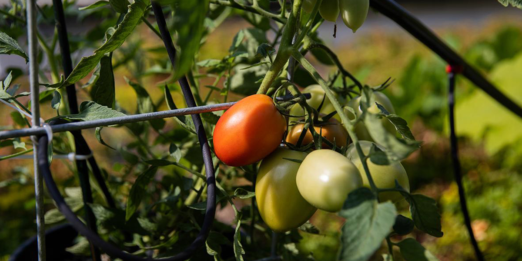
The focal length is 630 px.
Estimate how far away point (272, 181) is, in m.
0.51
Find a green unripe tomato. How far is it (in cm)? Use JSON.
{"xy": [281, 192], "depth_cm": 50.4}
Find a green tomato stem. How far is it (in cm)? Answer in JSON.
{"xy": [339, 110], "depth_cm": 46.7}
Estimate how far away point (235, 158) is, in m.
0.52
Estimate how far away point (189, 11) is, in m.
0.39
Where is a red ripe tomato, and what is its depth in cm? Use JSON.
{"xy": [248, 131], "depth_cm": 49.7}
